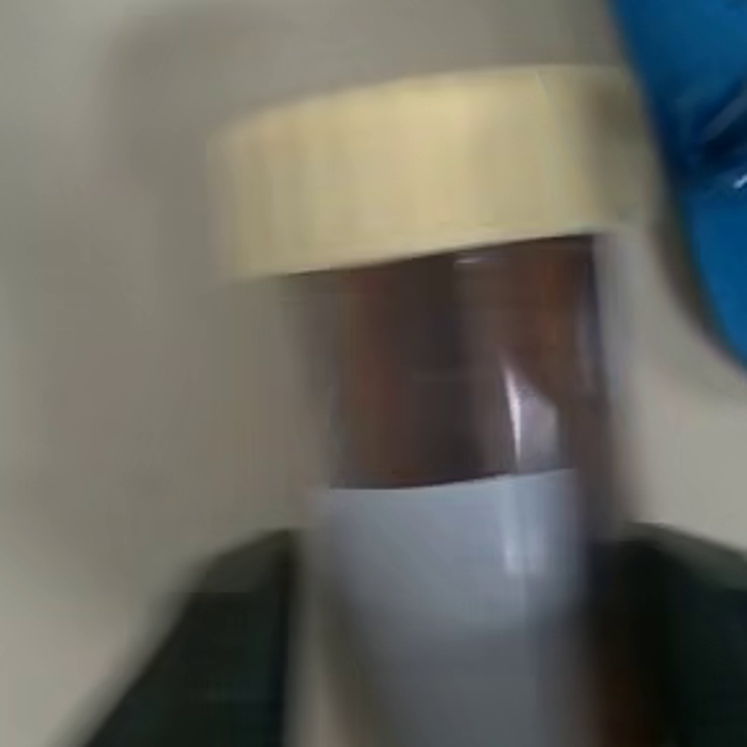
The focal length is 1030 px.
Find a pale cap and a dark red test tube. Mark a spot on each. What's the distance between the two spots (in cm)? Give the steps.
Pale cap: at (423, 166), depth ≈ 7.6 cm
Dark red test tube: at (462, 547), depth ≈ 8.4 cm
Offset in the image plane ≈ 2.9 cm
Depth offset = 8.4 - 7.6 = 0.8 cm
Total distance = √(offset in the image plane² + depth offset²) = √(2.9² + 0.8²) = 3.0 cm
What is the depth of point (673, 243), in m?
0.092
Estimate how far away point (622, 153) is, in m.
0.083
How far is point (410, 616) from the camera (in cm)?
8.7
